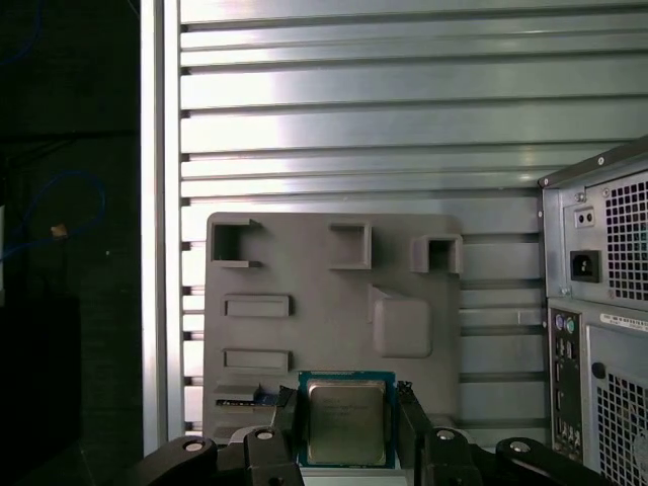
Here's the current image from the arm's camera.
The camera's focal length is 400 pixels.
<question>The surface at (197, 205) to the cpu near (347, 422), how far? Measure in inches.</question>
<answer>10.4 inches</answer>
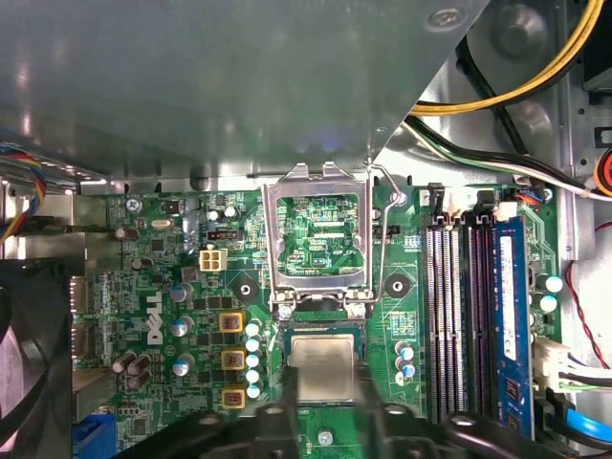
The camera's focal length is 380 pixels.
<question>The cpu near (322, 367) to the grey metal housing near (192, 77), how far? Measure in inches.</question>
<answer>5.5 inches</answer>
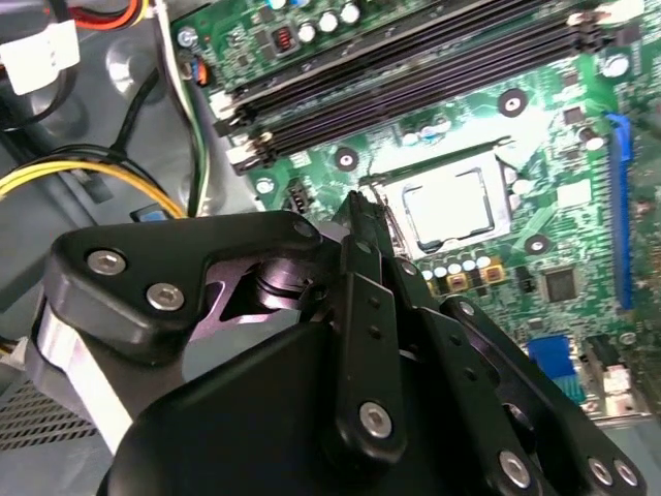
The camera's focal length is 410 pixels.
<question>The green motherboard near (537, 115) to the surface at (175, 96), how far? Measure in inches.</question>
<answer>6.3 inches</answer>
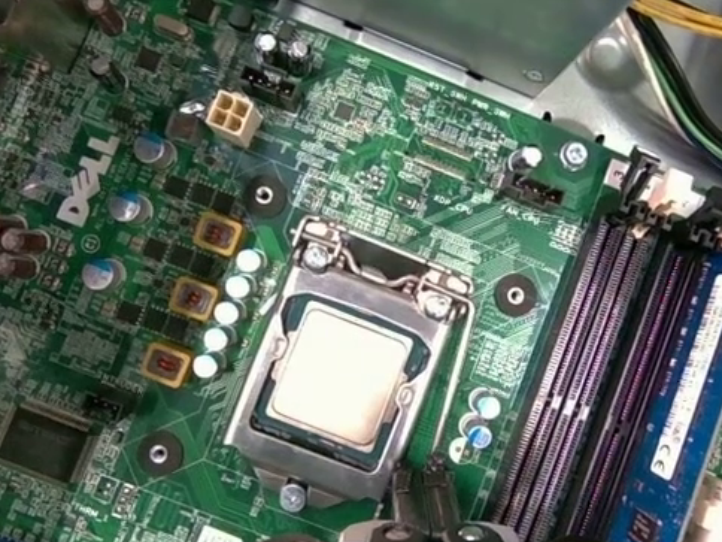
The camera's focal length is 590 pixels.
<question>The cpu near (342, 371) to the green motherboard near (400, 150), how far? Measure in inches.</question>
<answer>2.5 inches</answer>
